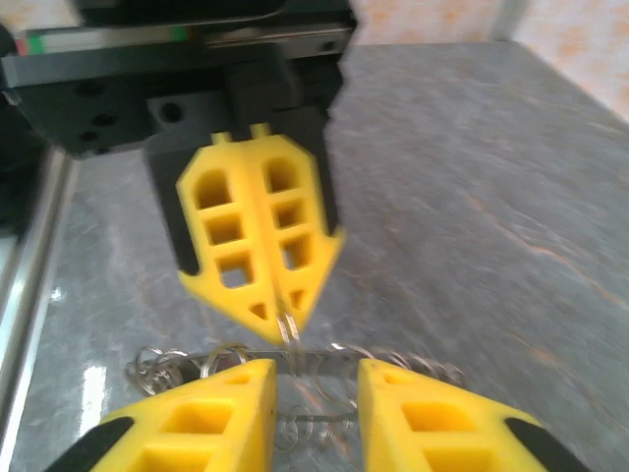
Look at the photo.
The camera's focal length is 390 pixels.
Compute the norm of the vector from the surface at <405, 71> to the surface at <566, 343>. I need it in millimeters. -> around 446 mm
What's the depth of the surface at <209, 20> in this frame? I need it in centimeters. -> around 11.1 cm
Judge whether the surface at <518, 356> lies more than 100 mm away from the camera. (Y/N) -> Y
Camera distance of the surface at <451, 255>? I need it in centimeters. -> around 35.0 cm
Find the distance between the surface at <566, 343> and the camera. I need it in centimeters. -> around 29.9 cm
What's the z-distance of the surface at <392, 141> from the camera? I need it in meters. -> around 0.460 m
